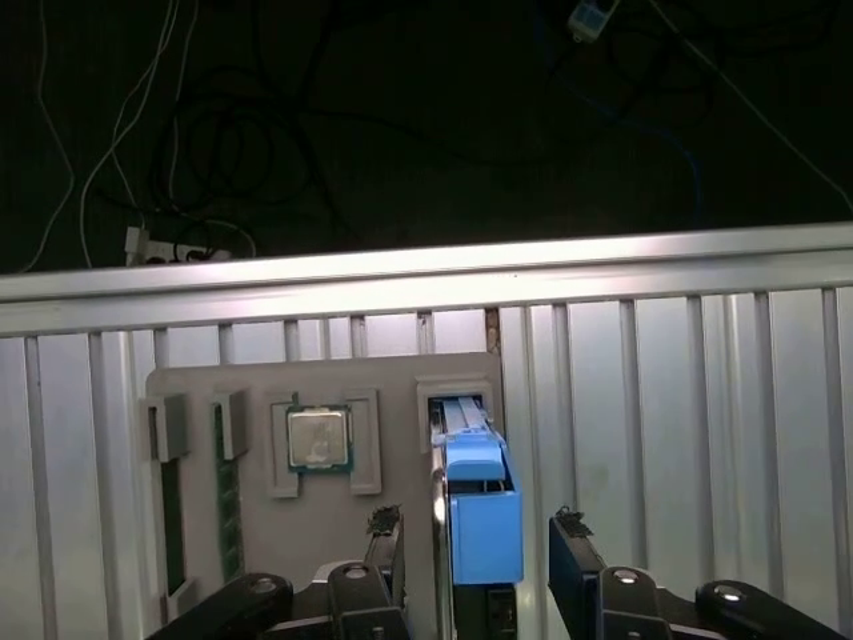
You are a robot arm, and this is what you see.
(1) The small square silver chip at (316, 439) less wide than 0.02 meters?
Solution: no
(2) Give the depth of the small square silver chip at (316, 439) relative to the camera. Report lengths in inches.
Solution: 11.4 inches
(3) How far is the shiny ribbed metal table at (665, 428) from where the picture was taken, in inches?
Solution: 12.1 inches
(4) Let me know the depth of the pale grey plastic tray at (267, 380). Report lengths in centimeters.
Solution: 30.2 centimeters
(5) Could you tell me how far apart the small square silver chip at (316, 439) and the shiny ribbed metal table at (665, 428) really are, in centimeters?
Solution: 20.2 centimeters
